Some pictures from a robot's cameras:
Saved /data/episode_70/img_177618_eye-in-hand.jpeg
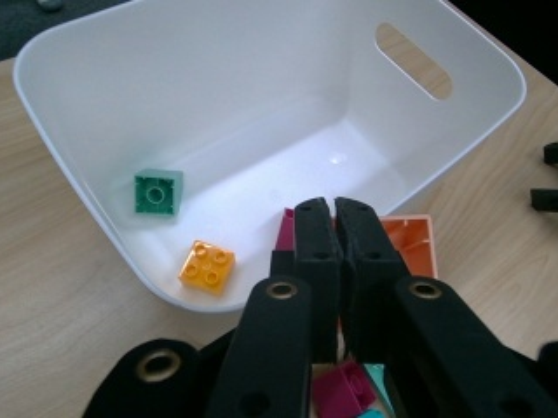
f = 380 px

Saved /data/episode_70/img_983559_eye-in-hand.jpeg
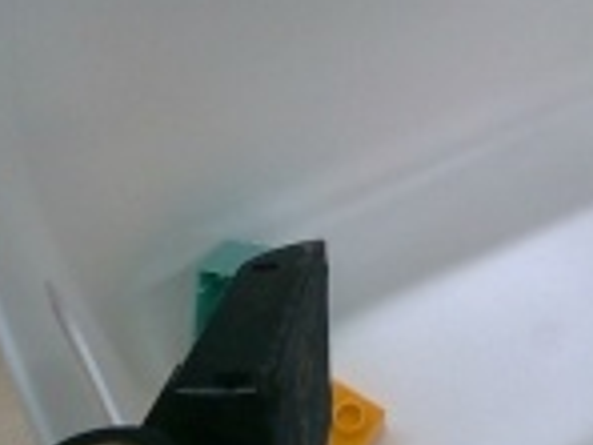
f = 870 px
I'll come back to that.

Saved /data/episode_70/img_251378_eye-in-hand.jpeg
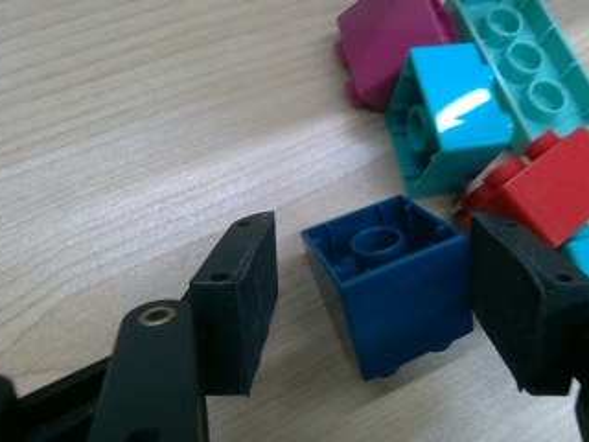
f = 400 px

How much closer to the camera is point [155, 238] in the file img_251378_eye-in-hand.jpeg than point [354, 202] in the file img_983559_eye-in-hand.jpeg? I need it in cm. 17.9 centimetres.
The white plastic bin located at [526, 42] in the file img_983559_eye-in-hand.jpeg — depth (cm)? 28.4 centimetres.
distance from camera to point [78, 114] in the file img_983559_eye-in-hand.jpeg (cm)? 21.1 centimetres.
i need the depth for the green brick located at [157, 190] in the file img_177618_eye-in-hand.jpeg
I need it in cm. 30.4 centimetres.
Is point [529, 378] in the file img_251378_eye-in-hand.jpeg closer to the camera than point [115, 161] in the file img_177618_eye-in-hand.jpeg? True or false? True.
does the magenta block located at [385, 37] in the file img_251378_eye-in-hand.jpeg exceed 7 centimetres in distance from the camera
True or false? True.
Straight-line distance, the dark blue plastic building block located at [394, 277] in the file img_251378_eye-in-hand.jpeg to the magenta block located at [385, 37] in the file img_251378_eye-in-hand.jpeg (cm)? 7.7 centimetres.
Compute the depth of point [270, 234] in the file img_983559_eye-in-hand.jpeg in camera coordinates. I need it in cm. 29.3 centimetres.
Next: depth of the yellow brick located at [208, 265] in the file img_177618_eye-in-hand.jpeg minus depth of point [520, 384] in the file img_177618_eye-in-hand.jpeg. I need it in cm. 23.7 centimetres.
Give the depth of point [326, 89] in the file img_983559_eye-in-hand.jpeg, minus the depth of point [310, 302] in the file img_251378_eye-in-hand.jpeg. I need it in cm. 14.5 centimetres.
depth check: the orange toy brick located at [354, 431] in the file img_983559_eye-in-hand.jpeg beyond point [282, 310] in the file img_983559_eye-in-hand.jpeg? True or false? True.
